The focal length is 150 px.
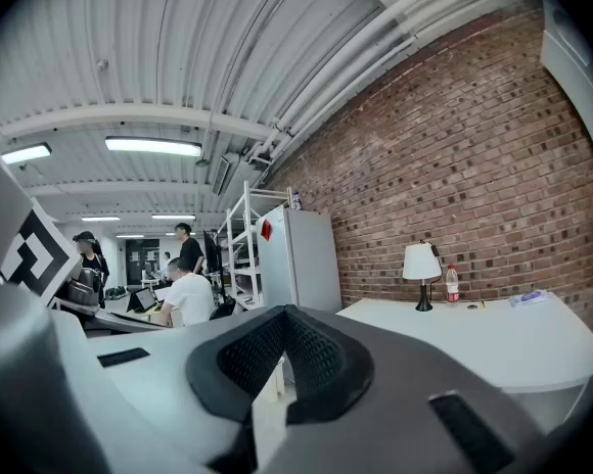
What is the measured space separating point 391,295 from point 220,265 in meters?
2.724

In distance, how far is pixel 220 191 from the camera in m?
2.800

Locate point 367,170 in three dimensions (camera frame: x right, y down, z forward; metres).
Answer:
(0.590, -0.542, 1.151)

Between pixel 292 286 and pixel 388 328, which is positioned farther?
pixel 292 286

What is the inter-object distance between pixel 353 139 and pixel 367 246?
96.0cm

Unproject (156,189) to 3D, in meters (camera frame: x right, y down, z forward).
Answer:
(-2.879, -0.955, 2.403)

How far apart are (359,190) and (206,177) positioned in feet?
9.511

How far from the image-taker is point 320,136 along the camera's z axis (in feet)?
5.019

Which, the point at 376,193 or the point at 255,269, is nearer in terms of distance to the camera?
the point at 376,193

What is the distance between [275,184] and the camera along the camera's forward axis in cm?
234.3

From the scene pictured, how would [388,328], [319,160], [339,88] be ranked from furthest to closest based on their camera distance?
[319,160]
[339,88]
[388,328]

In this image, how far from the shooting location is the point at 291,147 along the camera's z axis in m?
1.891

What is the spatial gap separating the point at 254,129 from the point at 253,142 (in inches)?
16.98

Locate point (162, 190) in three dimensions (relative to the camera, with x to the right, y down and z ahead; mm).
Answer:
(-2807, -947, 2486)

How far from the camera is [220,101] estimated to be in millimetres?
1244

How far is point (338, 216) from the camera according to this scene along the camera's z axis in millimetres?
1423

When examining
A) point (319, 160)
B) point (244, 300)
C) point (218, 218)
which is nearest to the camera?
point (319, 160)

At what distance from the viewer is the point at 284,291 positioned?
1.111 m

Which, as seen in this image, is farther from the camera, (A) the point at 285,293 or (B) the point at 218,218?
(B) the point at 218,218

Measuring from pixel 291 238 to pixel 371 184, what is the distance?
2.524 feet

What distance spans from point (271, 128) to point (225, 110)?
2.101 ft

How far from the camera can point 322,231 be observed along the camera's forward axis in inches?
52.24

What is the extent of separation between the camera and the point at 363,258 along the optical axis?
1.235 metres
